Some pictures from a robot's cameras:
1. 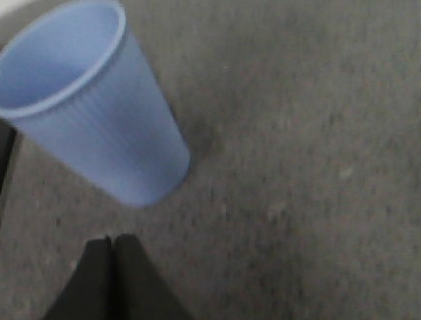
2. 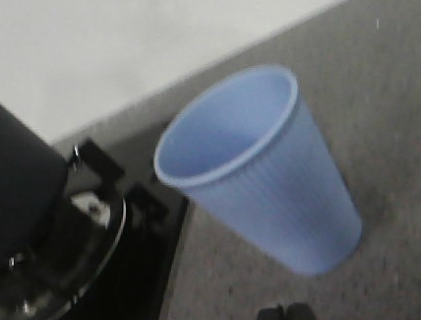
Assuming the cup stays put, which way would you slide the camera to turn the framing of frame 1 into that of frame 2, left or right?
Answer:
Left.
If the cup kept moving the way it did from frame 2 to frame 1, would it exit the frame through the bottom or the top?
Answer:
The top.
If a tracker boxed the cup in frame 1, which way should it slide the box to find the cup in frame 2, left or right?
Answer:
Right.
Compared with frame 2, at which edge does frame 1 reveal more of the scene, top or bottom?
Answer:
Bottom.
